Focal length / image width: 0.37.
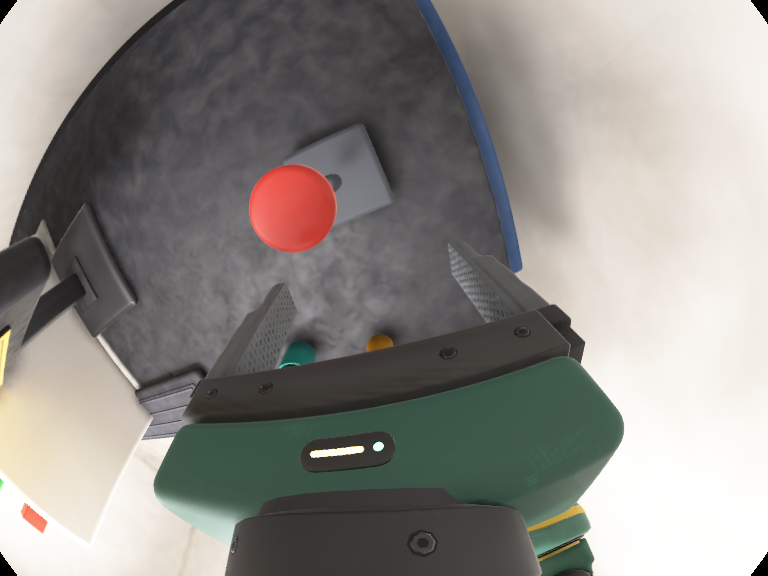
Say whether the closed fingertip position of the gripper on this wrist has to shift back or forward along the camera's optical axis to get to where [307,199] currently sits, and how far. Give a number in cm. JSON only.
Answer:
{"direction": "back", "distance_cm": 6.3}

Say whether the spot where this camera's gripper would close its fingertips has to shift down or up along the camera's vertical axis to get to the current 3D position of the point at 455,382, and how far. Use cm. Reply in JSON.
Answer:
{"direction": "down", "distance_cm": 2.7}

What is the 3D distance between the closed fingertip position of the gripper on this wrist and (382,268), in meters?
0.275

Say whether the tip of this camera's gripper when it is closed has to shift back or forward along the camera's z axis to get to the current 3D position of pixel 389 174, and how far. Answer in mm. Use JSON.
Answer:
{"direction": "forward", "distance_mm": 210}

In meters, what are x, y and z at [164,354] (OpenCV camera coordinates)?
(-0.521, 0.158, 0.511)

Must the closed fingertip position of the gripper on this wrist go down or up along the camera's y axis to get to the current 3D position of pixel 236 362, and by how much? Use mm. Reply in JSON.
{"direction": "down", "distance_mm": 38}

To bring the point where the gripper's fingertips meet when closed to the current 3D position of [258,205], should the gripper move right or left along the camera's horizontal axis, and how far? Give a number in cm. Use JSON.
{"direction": "left", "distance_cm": 5.0}

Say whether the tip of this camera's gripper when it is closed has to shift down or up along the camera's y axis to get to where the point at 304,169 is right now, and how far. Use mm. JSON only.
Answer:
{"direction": "up", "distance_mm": 48}

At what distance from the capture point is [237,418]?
61 mm

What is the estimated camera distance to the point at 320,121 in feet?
1.157

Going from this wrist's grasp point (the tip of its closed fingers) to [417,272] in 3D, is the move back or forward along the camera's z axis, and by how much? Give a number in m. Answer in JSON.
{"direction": "forward", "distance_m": 0.281}

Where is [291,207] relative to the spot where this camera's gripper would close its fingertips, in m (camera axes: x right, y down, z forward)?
(-0.033, -0.031, -0.062)

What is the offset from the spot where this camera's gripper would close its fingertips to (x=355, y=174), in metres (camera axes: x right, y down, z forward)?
(-0.027, -0.142, 0.161)

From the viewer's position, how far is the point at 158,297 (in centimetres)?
45.0

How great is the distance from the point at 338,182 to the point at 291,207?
0.520ft

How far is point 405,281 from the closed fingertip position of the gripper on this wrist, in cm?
29.0

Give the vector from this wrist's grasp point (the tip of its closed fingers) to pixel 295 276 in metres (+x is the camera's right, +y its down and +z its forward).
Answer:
(-0.138, -0.013, 0.269)

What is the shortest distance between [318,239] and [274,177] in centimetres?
3.7

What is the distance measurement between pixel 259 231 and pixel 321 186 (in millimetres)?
38

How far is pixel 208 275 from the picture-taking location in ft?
1.445
